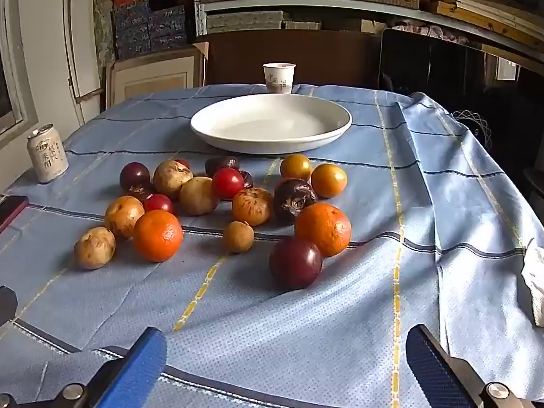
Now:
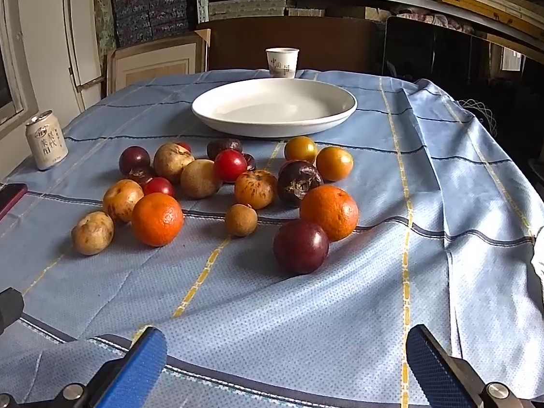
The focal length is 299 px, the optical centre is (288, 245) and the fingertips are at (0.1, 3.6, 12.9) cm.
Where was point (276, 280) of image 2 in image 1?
[271, 295]
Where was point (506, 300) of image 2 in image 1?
[496, 311]
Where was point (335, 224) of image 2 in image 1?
[328, 240]
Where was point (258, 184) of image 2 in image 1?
[254, 201]
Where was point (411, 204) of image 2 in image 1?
[403, 219]
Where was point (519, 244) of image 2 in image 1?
[509, 256]
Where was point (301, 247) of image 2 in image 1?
[296, 263]
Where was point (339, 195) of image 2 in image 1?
[332, 212]
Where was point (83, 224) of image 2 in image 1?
[85, 239]
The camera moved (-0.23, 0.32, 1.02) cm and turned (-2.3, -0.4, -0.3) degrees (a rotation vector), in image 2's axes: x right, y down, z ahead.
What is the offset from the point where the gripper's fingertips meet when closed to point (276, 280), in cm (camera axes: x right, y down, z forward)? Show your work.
In image 1: (271, 295)
Lens distortion: small
Corrected for the turn = (271, 295) rotated by (2.3, 0.4, 0.3) degrees = (273, 283)
Parallax in x = 273 - 276 = -3 px, too small to triangulate
Depth by eye ~ 21.3 cm
Right of the camera = (x - centre x) * depth / focal length = (276 - 288) * 21.3 / 299 = -0.9 cm
Down from the camera = (y - centre y) * depth / focal length = (280 - 245) * 21.3 / 299 = 2.5 cm
From the fingertips = (right, down, depth) - fingertips = (-0.9, 2.5, 21.3) - (0.1, 3.6, 12.9) = (-1.0, -1.1, 8.4) cm
Between the fingers? no
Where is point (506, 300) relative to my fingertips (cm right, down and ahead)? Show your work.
In image 1: (496, 311)
Lens distortion: too large to triangulate
Depth by eye ~ 19.4 cm
Right of the camera ~ 17.9 cm
Down from the camera ~ 4.6 cm
From the fingertips = (right, down, depth) - fingertips = (17.9, 4.6, 19.4) - (0.1, 3.6, 12.9) = (17.8, 1.0, 6.5) cm
Between the fingers? no
